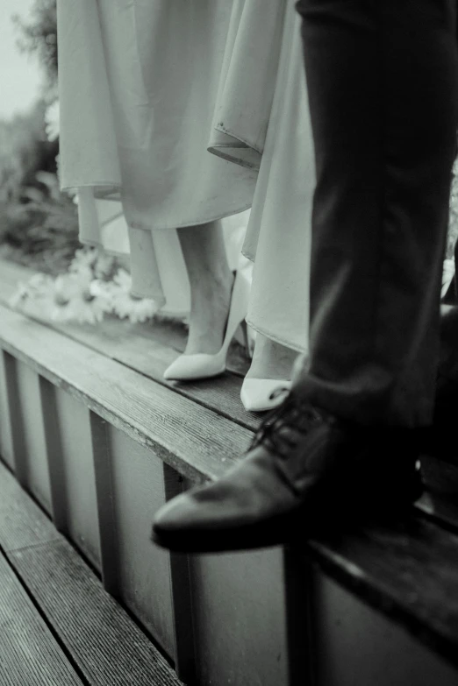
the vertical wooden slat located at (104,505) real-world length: 0.27 m.
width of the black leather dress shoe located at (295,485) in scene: 0.12 m.
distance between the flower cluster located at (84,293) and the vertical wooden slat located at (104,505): 0.72 m.
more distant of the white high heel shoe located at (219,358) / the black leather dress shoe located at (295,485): The white high heel shoe.
